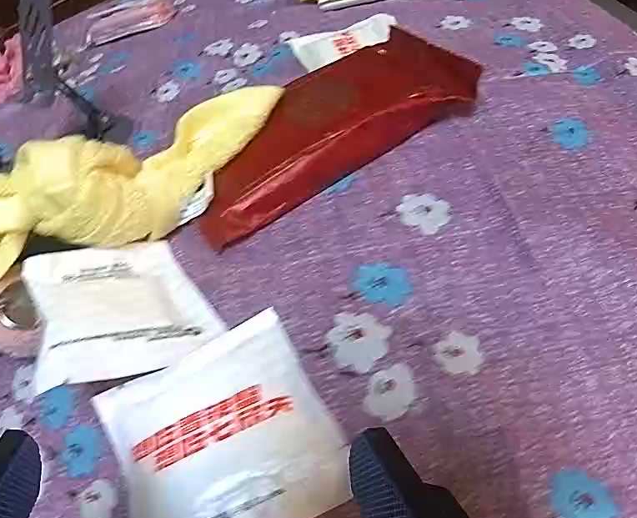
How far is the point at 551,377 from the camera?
0.523 ft

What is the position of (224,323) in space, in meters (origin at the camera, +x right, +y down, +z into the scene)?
(-0.038, 0.026, 0.204)

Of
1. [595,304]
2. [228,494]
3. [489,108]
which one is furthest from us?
[489,108]

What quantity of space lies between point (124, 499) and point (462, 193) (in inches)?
7.42

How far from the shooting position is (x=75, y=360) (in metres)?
0.18

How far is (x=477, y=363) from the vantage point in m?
0.17

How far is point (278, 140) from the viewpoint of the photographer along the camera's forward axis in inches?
9.83

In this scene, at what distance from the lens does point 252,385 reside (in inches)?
7.04

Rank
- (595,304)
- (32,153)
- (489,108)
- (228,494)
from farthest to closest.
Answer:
(489,108) → (32,153) → (595,304) → (228,494)

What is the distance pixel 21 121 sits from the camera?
419 mm

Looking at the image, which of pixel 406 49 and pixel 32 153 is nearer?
pixel 32 153

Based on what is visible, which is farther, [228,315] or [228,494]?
[228,315]

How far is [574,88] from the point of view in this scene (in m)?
0.27

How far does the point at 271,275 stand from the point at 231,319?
0.03m

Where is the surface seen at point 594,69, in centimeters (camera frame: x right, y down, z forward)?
(18.1, -11.9, 27.8)

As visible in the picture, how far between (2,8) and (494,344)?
4.297ft

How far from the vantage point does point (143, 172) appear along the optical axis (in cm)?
23.1

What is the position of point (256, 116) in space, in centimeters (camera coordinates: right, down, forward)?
(-2.9, -7.2, 25.2)

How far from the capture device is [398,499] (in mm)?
88

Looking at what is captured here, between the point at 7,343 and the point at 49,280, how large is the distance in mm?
33

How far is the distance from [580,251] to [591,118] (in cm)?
10.2

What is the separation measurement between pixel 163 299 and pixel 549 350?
6.26 inches

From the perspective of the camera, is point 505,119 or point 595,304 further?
point 505,119
